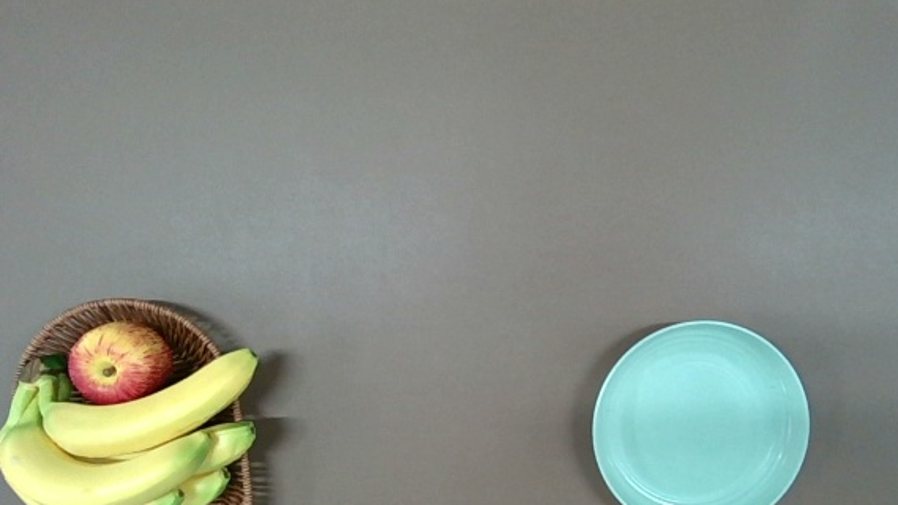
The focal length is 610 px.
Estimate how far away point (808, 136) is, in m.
0.556
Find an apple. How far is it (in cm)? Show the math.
Location: (120, 359)
Edge pixels: (119, 321), (119, 401)
Apparent span = 401 − 321 = 80 px
True span ≈ 6.7 cm
Distance from the camera = focal length × true span ÷ apparent span = 610 × 6.7 ÷ 80 = 51.1 cm
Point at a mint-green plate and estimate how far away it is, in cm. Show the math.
Location: (703, 414)
Edge pixels: (594, 427), (808, 427)
Apparent span = 808 − 594 = 214 px
True span ≈ 19.5 cm
Distance from the camera = focal length × true span ÷ apparent span = 610 × 19.5 ÷ 214 = 55.6 cm
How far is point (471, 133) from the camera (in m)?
0.554
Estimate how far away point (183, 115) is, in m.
0.550
